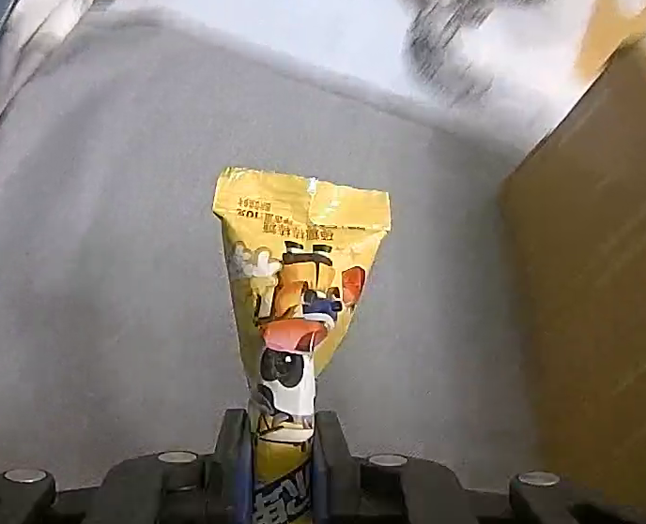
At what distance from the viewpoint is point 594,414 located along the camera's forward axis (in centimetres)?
28.6

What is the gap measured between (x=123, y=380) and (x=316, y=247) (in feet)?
0.45

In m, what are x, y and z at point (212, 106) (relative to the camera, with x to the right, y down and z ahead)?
(-0.057, -0.082, 0.358)

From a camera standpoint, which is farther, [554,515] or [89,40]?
[89,40]

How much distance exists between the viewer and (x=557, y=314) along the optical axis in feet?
1.09

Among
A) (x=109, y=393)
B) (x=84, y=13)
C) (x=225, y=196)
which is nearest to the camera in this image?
(x=225, y=196)

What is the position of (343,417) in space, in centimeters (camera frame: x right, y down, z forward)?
(0.9, 6.4, 28.1)

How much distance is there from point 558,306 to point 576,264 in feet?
0.07

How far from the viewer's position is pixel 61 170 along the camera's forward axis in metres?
0.30

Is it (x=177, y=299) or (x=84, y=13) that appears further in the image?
(x=84, y=13)

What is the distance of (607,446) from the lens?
273mm

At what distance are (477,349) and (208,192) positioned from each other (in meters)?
0.15

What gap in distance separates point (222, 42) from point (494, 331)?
8.89 inches

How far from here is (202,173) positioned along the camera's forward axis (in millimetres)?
329

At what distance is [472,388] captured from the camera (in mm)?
319

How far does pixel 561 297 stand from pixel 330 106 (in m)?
0.17

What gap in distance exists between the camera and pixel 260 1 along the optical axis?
1.428 ft

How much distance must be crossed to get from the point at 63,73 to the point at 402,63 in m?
0.23

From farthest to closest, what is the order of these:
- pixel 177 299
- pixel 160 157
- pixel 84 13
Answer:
pixel 84 13, pixel 160 157, pixel 177 299

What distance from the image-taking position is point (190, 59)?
37.4 centimetres

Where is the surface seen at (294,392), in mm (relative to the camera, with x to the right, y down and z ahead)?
(-5, 25, 134)

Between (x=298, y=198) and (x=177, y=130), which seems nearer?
(x=298, y=198)

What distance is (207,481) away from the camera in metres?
0.10
